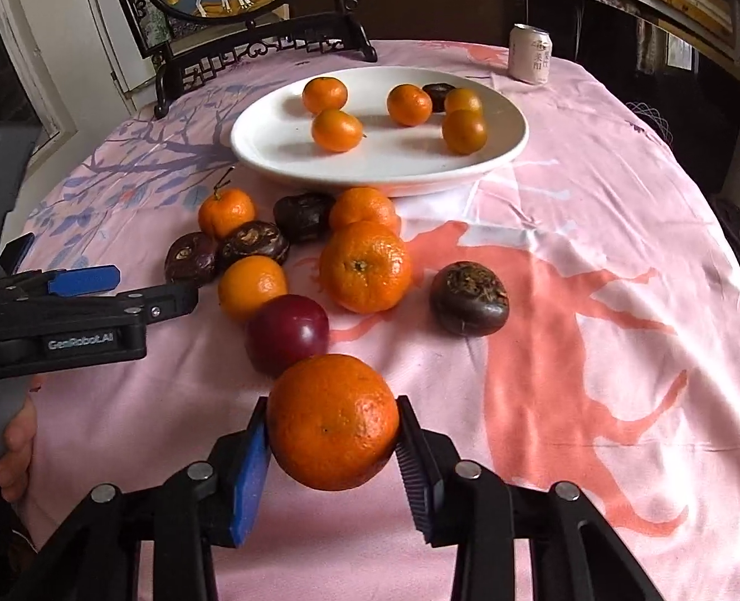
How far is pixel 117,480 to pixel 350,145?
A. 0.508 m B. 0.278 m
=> B. 0.278 m
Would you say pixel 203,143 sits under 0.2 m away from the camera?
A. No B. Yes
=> A. No
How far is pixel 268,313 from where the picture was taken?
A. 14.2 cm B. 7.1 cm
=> A. 14.2 cm
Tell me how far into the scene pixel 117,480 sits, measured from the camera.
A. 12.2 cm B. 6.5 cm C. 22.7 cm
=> A. 12.2 cm
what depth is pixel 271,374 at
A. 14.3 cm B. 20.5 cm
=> A. 14.3 cm
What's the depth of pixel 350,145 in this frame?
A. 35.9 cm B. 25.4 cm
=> B. 25.4 cm
